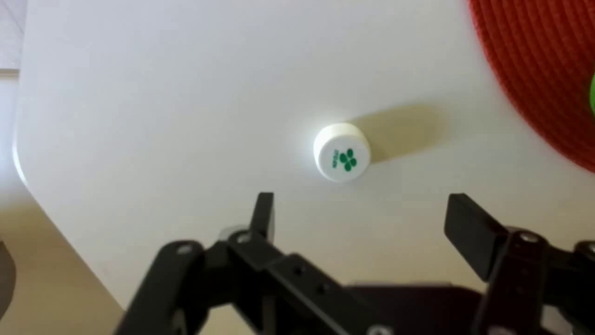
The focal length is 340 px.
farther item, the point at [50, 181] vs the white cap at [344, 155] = point at [50, 181]
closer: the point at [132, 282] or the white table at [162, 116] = white table at [162, 116]
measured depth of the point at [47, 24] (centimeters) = 17.1
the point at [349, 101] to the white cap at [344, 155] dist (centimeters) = 2.9
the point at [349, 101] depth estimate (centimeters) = 18.1
